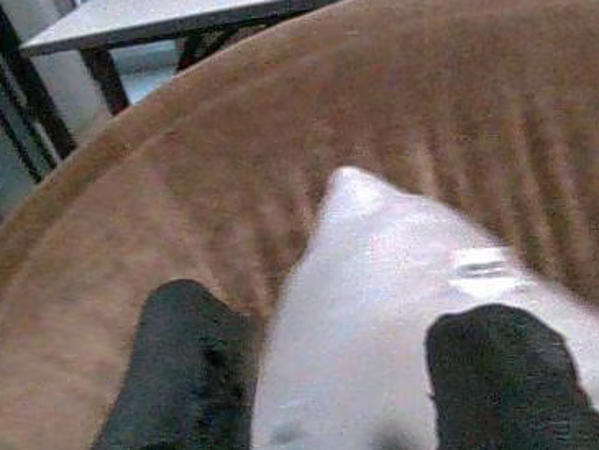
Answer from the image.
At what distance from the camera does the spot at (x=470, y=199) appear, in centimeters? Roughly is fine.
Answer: 54 cm.
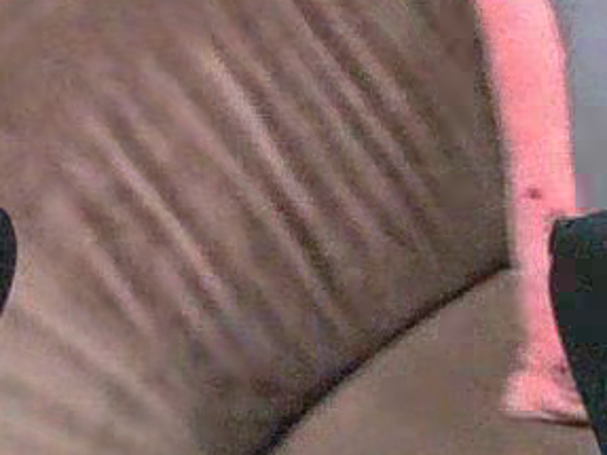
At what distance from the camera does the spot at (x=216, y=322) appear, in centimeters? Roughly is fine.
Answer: 61 cm.
